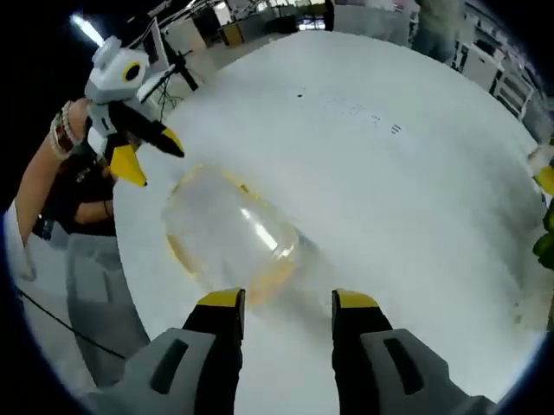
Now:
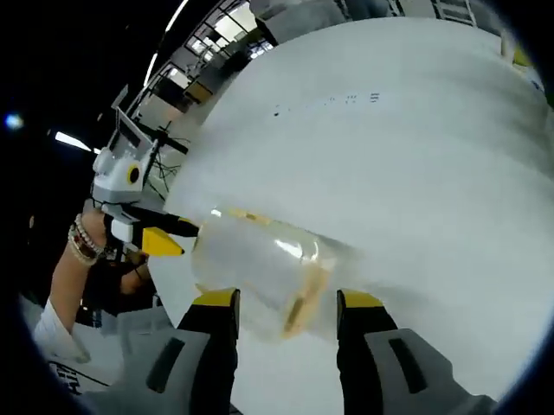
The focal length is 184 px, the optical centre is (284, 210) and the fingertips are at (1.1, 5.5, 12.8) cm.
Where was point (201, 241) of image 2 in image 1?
[182, 189]
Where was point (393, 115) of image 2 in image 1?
[403, 154]
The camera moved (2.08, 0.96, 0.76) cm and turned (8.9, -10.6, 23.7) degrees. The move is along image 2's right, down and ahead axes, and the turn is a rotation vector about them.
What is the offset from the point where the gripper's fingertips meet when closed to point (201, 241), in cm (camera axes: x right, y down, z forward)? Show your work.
Same point in image 1: (182, 189)
Lens distortion: too large to triangulate
Estimated depth ≈ 22.8 cm
Right of the camera ≈ -11.2 cm
Down from the camera ≈ 4.2 cm
From the fingertips = (right, down, depth) - fingertips = (-11.2, 4.2, 22.8) - (1.1, 5.5, 12.8) = (-12.3, -1.3, 10.0) cm
Would closing now pinch that exact spot? no
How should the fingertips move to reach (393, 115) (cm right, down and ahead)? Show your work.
Same point in image 1: (403, 154)
Lens distortion: too large to triangulate
Estimated depth ≈ 20.3 cm
Right of the camera ≈ 15.7 cm
Down from the camera ≈ -13.7 cm
From the fingertips = (right, down, depth) - fingertips = (15.7, -13.7, 20.3) - (1.1, 5.5, 12.8) = (14.6, -19.2, 7.5) cm
Would closing now pinch that exact spot? no
